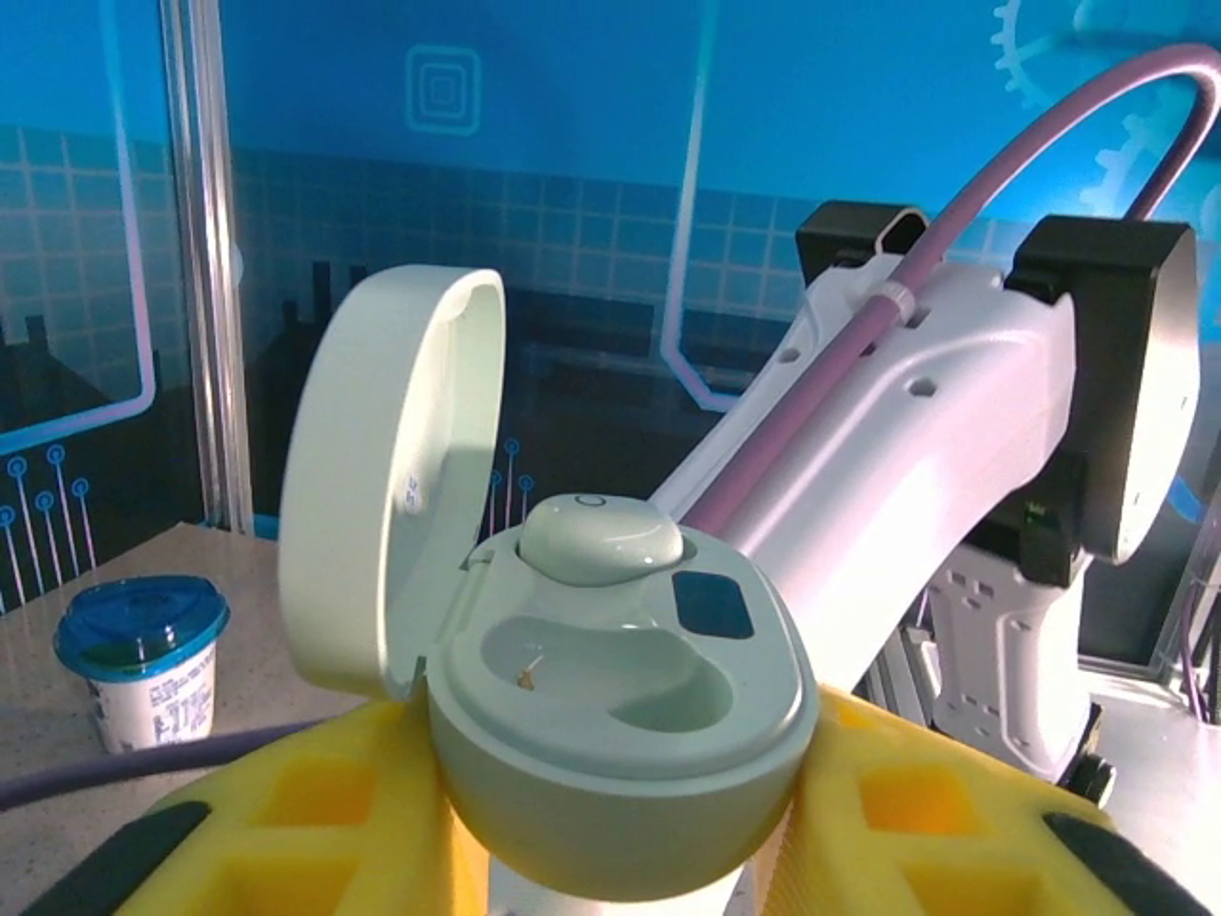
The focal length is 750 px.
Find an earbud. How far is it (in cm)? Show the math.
Position in the image: (586, 542)
Endpoints: (519, 541), (682, 541)
Apparent span = 682 - 519 = 163 px
Real span ~ 2.1 cm
Distance = focal length * real span / apparent span = 750 * 2.1 / 163 = 9.7 cm
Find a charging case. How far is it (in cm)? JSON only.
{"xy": [624, 695], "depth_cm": 7.6}
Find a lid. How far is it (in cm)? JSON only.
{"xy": [124, 630], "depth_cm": 45.9}
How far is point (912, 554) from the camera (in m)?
0.162
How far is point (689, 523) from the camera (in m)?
0.149
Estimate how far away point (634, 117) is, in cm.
67.3
